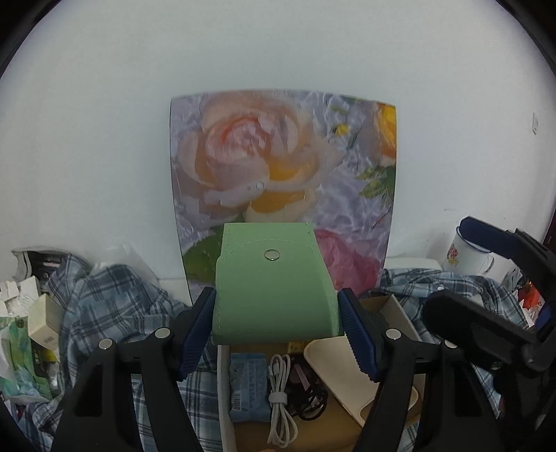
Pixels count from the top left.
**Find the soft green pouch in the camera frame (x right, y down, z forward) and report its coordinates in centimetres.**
[-0.2, 2.9, 11.2]

